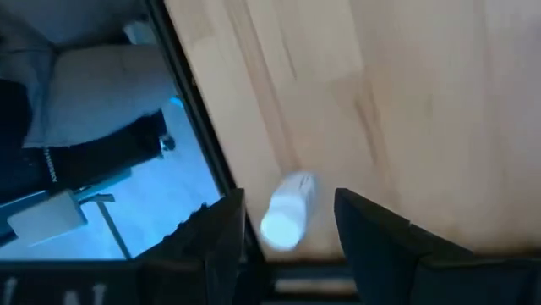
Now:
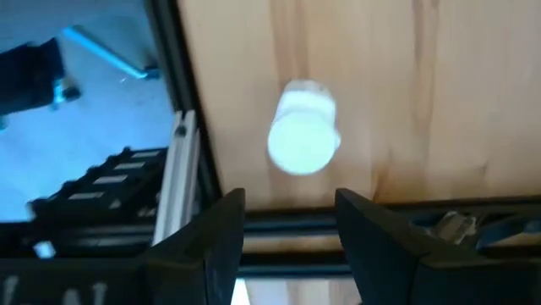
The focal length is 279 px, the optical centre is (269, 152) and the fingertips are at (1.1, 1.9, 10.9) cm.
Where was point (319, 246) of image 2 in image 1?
[334, 289]
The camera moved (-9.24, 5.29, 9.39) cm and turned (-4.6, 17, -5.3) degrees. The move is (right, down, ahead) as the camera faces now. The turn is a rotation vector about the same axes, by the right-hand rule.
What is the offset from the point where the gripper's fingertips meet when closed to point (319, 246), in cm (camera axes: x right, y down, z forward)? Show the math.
In image 1: (334, 289)
Lens distortion: small
Corrected for the turn = (334, 289) rotated by (4.6, -17, 5.3) degrees = (238, 261)
Parallax in x = 238 - 319 = -81 px
Pixels from centre = 238 - 269 = -31 px
Depth = (focal length · move right - pixels from centre · move ahead) / parallax = (279 · (-9.24) - (-31) · 9.39) / (-81) = (-2577.96 - (-291.09)) / (-81) = -2286.87 / (-81) = 28.2 cm
Right of the camera = (x - centre x) · depth / focal length = (319 - 269) · 28.2 / 279 = 5.1 cm
Down from the camera = (y - centre y) · depth / focal length = (246 - 152) · 28.2 / 279 = 9.5 cm
From the fingertips = (right, down, depth) - fingertips = (5.1, 9.5, 28.2) - (1.1, 1.9, 10.9) = (4.0, 7.6, 17.3) cm
Between the fingers? no
